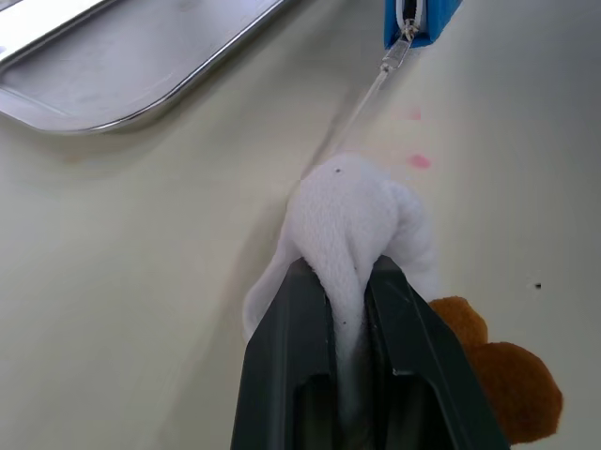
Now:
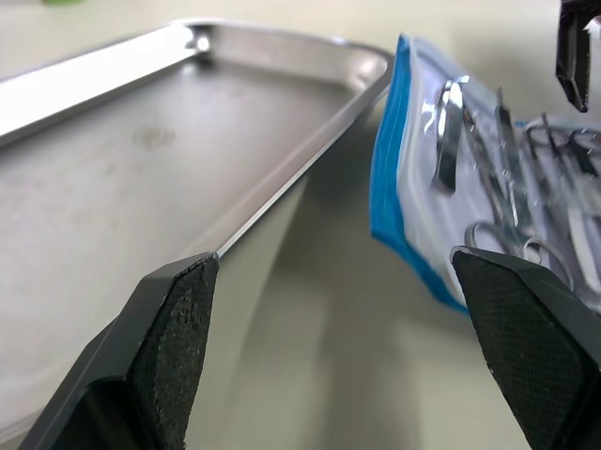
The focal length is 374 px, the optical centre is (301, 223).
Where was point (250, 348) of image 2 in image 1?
[240, 110]
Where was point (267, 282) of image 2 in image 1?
[256, 77]
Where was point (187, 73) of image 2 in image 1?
out of view
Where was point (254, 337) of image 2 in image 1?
[243, 105]
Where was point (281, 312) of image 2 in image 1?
[263, 91]
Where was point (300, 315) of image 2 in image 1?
[276, 92]
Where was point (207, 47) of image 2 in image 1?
out of view
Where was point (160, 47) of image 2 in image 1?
out of view
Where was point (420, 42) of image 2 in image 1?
out of view
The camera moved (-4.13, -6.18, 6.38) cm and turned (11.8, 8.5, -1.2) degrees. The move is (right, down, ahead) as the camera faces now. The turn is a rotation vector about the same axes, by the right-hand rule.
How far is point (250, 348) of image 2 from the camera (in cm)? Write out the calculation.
Same point in image 1: (240, 110)
Lens distortion: small
Without the rotation = (240, 110) rotated by (-11.8, -8.5, 1.2) degrees = (186, 186)
Shift in y = 186 - 348 = -162 px
Pixels from centre = 186 - 223 = -37 px
Depth = (focal length · move down - pixels from centre · move ahead) / shift = (374 · (-6.18) - (-37) · 6.38) / (-162) = (-2311.32 - (-236.06)) / (-162) = -2075.26 / (-162) = 12.8 cm
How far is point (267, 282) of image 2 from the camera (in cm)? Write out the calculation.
Same point in image 1: (256, 77)
Lens distortion: small
Without the rotation = (256, 77) rotated by (-11.8, -8.5, 1.2) degrees = (205, 156)
Shift in y = 156 - 282 = -126 px
Pixels from centre = 156 - 223 = -67 px
Depth = (focal length · move down - pixels from centre · move ahead) / shift = (374 · (-6.18) - (-67) · 6.38) / (-126) = (-2311.32 - (-427.46)) / (-126) = -1883.86 / (-126) = 15.0 cm
